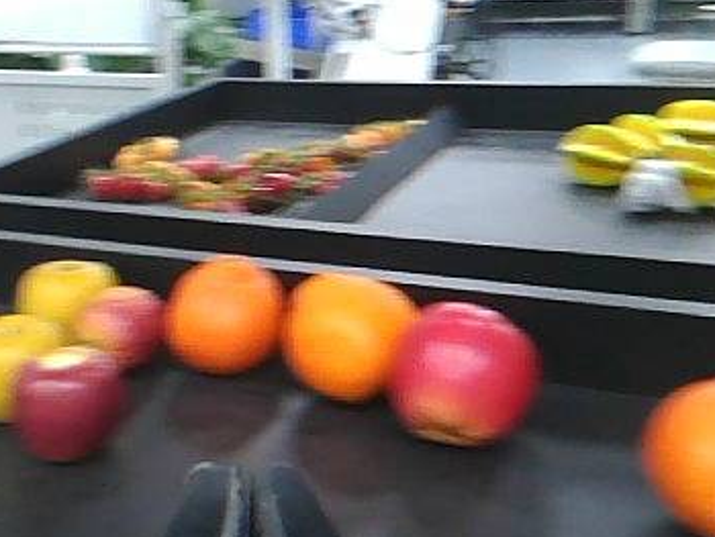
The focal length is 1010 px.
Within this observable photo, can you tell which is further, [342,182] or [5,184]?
[5,184]

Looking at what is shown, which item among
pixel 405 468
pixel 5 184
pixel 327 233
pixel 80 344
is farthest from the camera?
pixel 5 184

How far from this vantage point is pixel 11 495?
0.642m

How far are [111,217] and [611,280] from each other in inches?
19.78

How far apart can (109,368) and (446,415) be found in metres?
0.233

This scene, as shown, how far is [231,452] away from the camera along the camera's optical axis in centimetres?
64.1

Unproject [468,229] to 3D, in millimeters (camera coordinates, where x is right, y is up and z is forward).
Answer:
(110, 39, 1030)

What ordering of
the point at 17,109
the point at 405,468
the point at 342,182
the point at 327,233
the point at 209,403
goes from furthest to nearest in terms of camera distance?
the point at 17,109 → the point at 342,182 → the point at 327,233 → the point at 209,403 → the point at 405,468

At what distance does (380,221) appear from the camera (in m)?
1.071

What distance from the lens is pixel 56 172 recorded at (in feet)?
4.365

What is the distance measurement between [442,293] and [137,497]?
0.909 ft

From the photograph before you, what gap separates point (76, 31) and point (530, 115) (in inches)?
30.55

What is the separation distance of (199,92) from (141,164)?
10.22 inches

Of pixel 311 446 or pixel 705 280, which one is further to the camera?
pixel 705 280

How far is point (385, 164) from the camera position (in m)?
1.210

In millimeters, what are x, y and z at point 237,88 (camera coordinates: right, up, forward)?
(-201, 302, 1692)

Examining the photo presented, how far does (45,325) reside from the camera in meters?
0.758

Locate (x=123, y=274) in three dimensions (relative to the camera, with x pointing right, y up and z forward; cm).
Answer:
(-21.3, -0.5, 90.7)

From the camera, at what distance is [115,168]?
4.587ft

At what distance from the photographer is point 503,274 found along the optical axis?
858 millimetres

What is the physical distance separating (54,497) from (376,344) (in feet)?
0.777

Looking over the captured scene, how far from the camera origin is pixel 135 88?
169.1 cm
